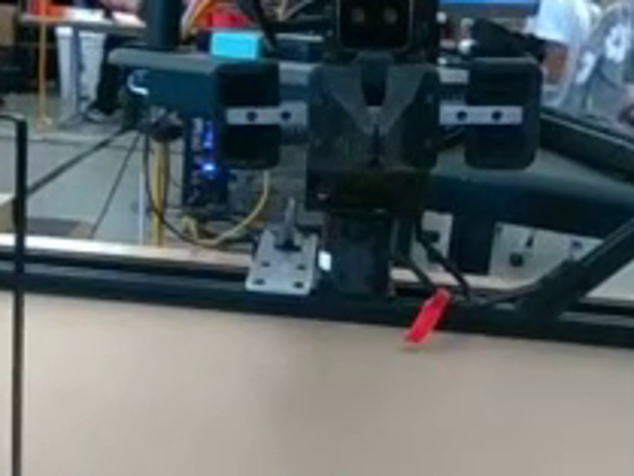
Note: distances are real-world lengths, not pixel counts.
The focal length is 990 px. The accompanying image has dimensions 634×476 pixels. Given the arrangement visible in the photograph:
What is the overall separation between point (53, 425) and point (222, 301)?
182mm

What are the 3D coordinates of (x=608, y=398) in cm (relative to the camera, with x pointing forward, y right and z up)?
(52.9, 15.5, -8.6)

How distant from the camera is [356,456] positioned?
0.451 metres

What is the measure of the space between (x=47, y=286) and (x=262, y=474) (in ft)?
0.831

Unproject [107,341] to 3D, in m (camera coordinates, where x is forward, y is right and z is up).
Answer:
(0.547, -0.119, -0.058)

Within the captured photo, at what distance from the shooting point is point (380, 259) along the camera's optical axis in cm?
62.5

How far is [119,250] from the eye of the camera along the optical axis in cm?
66.8

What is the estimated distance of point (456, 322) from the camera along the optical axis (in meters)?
0.616

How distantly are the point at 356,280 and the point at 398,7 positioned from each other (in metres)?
0.171

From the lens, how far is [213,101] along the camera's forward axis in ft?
1.925

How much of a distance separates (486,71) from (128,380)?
271 millimetres

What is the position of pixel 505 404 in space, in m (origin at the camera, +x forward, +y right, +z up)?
(0.512, 0.097, -0.087)

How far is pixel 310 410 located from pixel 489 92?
0.223 m

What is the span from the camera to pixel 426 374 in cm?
54.0

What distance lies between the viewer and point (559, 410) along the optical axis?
0.513 metres

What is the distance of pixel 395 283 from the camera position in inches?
25.75

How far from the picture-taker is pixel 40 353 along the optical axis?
52.8cm

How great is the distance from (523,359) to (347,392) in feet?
0.384
